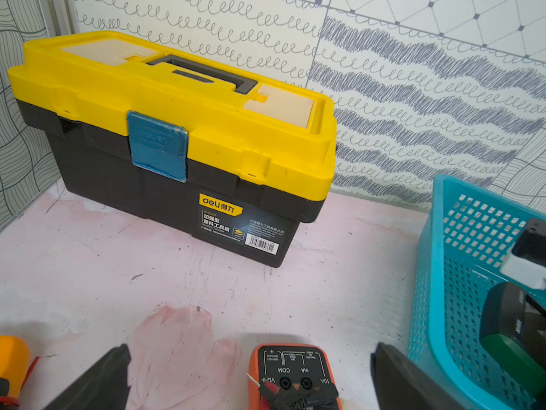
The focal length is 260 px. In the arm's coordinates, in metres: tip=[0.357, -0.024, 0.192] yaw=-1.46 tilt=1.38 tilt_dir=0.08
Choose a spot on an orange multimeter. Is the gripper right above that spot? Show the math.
Orange multimeter: at (291, 366)
Spot straight below the gripper: below the picture
Gap right in the picture ≈ 0.059 m
Gap up in the picture ≈ 0.062 m
Picture right, in the arm's axes = (cos(yaw), sin(yaw)) = (cos(-1.46), sin(-1.46)) = (0.111, -0.994)
Picture up, in the arm's axes = (-sin(yaw), cos(yaw)) = (0.994, 0.111)
Move = gap right * picture right + gap up * picture up = 0.059 * (0.111, -0.994) + 0.062 * (0.994, 0.111) = (0.068, -0.052) m
New position = tip + move = (0.357, -0.024) + (0.068, -0.052) = (0.425, -0.076) m
Distance to move = sqrt(0.068^2 + (-0.052)^2) = 0.086 m
Lined up (within 0.02 m)? 0.086 >= 0.02, so no
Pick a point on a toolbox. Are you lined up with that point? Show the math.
Toolbox: at (187, 141)
Spot straight below the gripper: below the picture
Gap right in the picture ≈ -0.062 m
Gap up in the picture ≈ 0.196 m
Picture right, in the arm's axes = (cos(yaw), sin(yaw)) = (cos(-1.46), sin(-1.46)) = (0.111, -0.994)
Picture up, in the arm's axes = (-sin(yaw), cos(yaw)) = (0.994, 0.111)
Move = gap right * picture right + gap up * picture up = -0.062 * (0.111, -0.994) + 0.196 * (0.994, 0.111) = (0.188, 0.083) m
New position = tip + move = (0.357, -0.024) + (0.188, 0.083) = (0.545, 0.059) m
Distance to move = sqrt(0.188^2 + 0.083^2) = 0.206 m
Lined up (within 0.02 m)? 0.206 >= 0.02, so no
